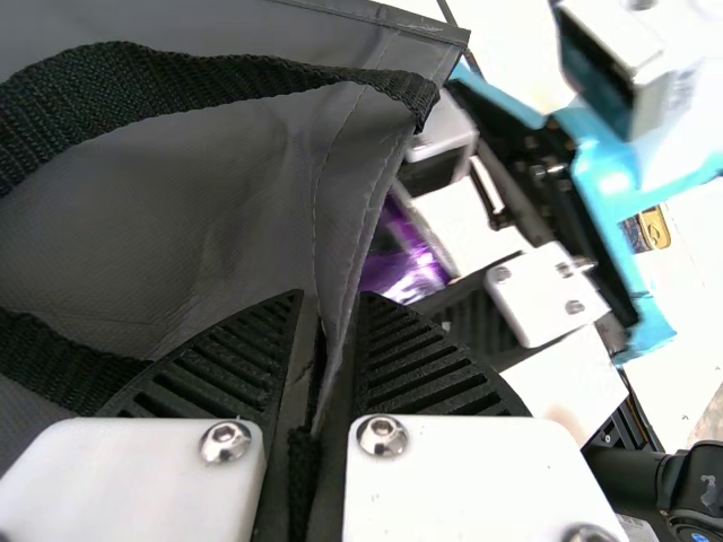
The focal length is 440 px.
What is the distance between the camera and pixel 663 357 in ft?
2.023

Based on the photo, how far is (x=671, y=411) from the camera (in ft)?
1.955

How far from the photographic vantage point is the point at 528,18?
2.144 ft

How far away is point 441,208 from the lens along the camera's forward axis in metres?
0.468

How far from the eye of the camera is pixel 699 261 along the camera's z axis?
72.5cm

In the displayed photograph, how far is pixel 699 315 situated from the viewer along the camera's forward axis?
69.3 cm

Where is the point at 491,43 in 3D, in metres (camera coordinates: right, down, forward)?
(0.177, -0.300, 0.594)

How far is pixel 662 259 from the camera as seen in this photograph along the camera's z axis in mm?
676

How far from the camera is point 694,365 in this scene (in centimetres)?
65.1
